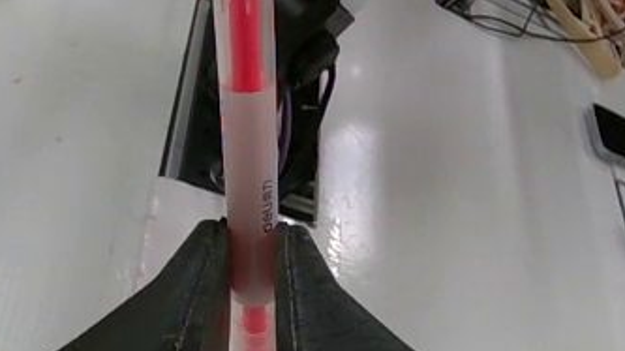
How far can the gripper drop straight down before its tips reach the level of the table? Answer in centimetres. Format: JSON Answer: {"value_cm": 30.7}
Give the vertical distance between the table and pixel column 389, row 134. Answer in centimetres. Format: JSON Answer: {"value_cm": 0.0}
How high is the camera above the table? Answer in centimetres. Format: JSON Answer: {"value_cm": 42.6}
